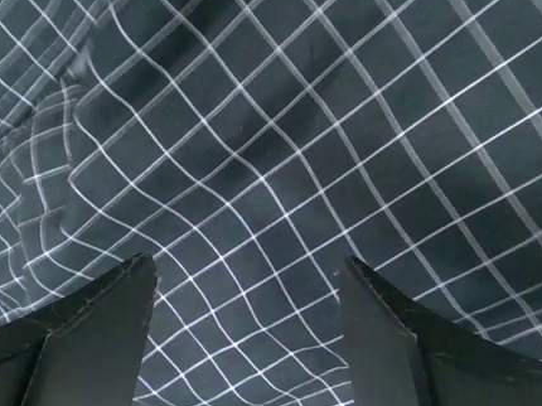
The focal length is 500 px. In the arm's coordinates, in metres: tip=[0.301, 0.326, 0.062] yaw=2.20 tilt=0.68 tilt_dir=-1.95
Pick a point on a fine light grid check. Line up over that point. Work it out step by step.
Fine light grid check: at (248, 93)
Where the gripper would land: (294, 223)
Offset right in the picture ≈ -0.015 m
Offset up in the picture ≈ 0.048 m
Picture right, in the arm's axes = (cos(yaw), sin(yaw)) = (cos(2.20), sin(2.20)) = (-0.589, 0.808)
Picture up, in the arm's axes = (-sin(yaw), cos(yaw)) = (-0.808, -0.589)
Move = offset right · picture right + offset up · picture up = -0.015 · (-0.589, 0.808) + 0.048 · (-0.808, -0.589) = (-0.030, -0.040) m
Target = tip + move = (0.301, 0.326) + (-0.030, -0.040) = (0.271, 0.286) m
Length of the move = √((-0.030)² + (-0.040)²) = 0.050 m
Lined up already (within 0.02 m)? 0.050 ≥ 0.02, so no
